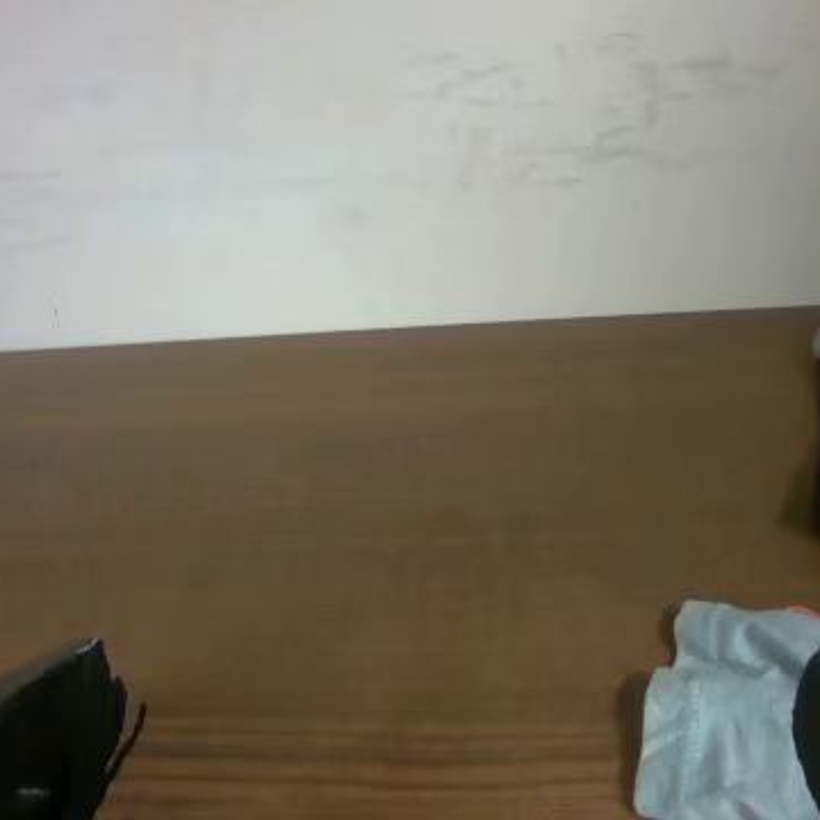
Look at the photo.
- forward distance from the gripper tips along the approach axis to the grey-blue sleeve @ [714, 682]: 12.7 cm
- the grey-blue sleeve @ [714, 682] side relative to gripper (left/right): right
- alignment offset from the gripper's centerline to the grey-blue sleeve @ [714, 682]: right: 9.1 cm / down: 12.6 cm
